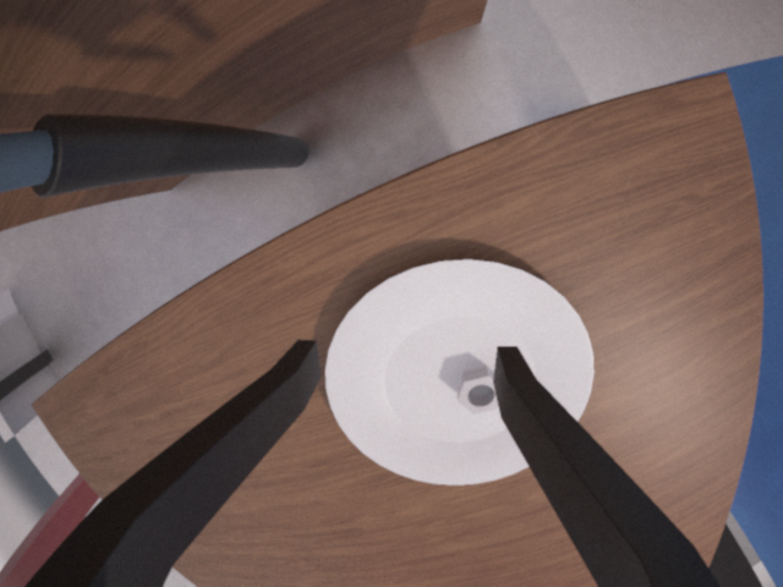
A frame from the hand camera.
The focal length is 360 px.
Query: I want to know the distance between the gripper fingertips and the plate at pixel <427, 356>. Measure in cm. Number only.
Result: 15.3
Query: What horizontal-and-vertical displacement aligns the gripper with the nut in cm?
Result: right: 4.4 and down: 11.0
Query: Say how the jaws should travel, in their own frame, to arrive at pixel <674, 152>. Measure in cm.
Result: right: 19.2, up: 9.1 and forward: 13.9
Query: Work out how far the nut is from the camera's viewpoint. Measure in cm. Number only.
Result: 28.0
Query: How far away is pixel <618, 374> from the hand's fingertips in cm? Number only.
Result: 23.9
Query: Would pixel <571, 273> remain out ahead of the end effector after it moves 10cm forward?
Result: yes
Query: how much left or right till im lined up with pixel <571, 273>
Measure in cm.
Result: right: 11.0
